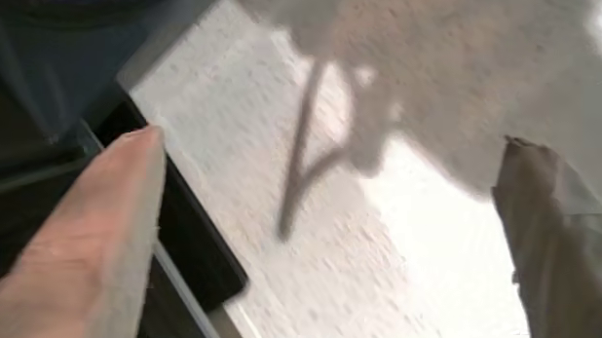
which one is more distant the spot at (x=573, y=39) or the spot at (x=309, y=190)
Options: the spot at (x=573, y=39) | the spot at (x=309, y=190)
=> the spot at (x=309, y=190)
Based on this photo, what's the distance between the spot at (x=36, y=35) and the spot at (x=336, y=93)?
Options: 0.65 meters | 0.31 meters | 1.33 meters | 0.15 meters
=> 0.15 meters
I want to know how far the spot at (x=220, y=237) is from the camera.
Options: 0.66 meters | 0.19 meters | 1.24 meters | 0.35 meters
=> 0.35 meters
